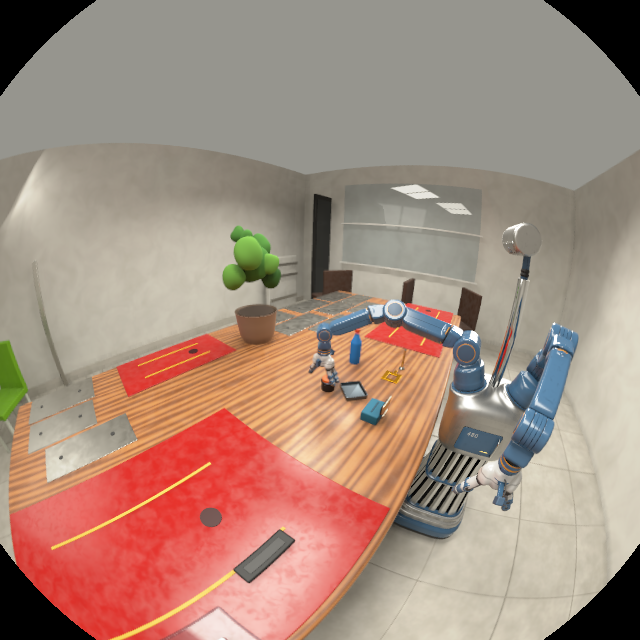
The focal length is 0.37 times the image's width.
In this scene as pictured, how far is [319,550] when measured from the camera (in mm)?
411

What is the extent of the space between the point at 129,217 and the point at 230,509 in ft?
11.100

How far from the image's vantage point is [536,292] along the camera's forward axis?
8.918 ft

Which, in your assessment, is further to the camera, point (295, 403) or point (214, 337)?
point (214, 337)

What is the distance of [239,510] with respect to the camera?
0.510m

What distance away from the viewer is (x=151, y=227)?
2.484 m

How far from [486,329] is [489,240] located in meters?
1.538

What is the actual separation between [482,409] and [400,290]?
3.769 meters

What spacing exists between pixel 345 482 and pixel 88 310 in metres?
3.393

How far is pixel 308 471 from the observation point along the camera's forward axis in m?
0.682

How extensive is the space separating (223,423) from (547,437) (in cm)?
104.2

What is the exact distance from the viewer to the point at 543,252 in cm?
247.8

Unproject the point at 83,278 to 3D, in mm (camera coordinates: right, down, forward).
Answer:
(-2950, -518, 1836)

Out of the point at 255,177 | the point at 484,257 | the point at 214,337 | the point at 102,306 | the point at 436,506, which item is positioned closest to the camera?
the point at 436,506

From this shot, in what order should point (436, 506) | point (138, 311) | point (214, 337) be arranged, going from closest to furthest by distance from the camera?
point (436, 506) → point (214, 337) → point (138, 311)

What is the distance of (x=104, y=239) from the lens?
1963 mm

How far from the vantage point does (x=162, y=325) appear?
9.786ft

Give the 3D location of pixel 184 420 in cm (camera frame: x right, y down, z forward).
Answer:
(-59.5, 44.2, 85.0)

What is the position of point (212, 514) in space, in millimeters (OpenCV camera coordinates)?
(-318, 575, 475)

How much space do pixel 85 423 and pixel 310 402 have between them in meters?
1.159

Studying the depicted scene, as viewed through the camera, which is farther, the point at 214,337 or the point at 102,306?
the point at 102,306

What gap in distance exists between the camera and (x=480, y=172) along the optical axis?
2.733 metres

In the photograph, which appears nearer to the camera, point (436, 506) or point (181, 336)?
point (436, 506)
